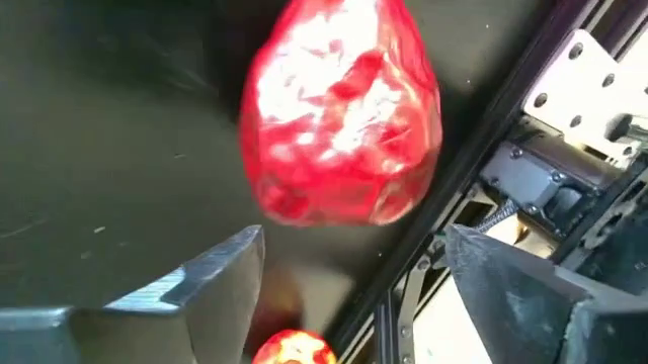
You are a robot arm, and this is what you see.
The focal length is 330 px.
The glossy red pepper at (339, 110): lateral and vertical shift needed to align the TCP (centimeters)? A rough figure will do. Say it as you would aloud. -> left one centimetre, up four centimetres
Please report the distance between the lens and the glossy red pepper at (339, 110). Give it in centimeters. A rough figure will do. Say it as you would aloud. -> ten centimetres
